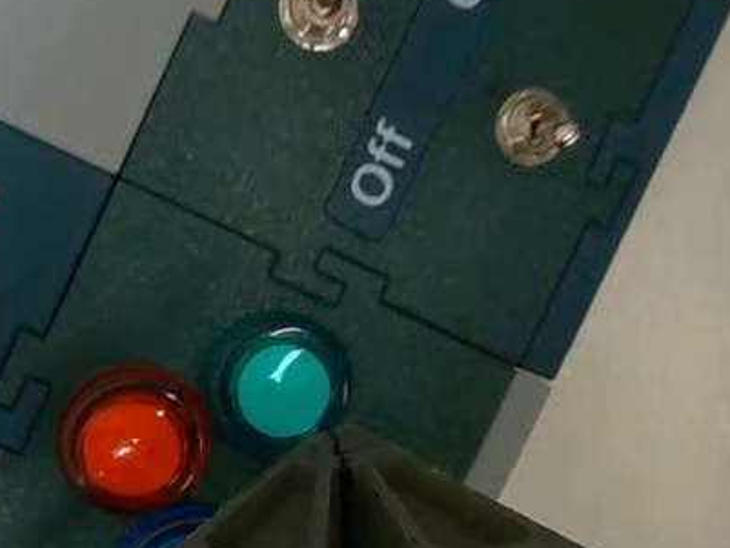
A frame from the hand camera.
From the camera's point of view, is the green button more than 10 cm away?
yep

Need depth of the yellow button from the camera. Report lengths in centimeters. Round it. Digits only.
not found

